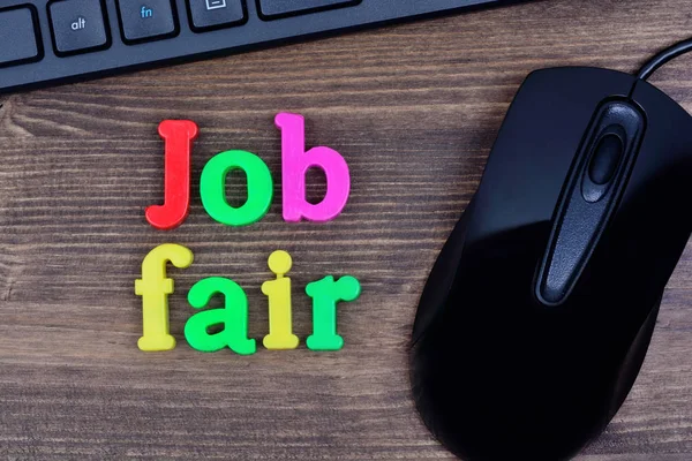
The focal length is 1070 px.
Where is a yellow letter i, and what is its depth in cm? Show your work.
Location: (279, 304)
Opposite edges: (278, 250), (280, 349)
Span in pixels = sqrt((280 - 278)^2 + (349 - 250)^2) = 99 px
Physical span: about 2.7 cm
Depth = focal length * physical span / span in pixels = 1070 * 2.7 / 99 = 29.2 cm
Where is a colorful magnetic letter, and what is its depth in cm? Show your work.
Location: (174, 174)
Opposite edges: (167, 228), (182, 120)
Span in pixels = sqrt((182 - 167)^2 + (228 - 120)^2) = 109 px
Physical span: about 3.0 cm
Depth = focal length * physical span / span in pixels = 1070 * 3.0 / 109 = 29.4 cm
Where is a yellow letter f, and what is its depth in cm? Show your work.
Location: (158, 294)
Opposite edges: (150, 350), (166, 243)
Span in pixels = sqrt((166 - 150)^2 + (350 - 243)^2) = 108 px
Physical span: about 3.0 cm
Depth = focal length * physical span / span in pixels = 1070 * 3.0 / 108 = 29.7 cm
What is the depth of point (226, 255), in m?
0.296
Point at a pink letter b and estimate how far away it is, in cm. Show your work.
Location: (301, 167)
Opposite edges: (286, 113), (328, 220)
Span in pixels = sqrt((328 - 286)^2 + (220 - 113)^2) = 115 px
Physical span: about 3.1 cm
Depth = focal length * physical span / span in pixels = 1070 * 3.1 / 115 = 28.8 cm
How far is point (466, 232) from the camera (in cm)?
27.2
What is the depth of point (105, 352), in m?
0.298
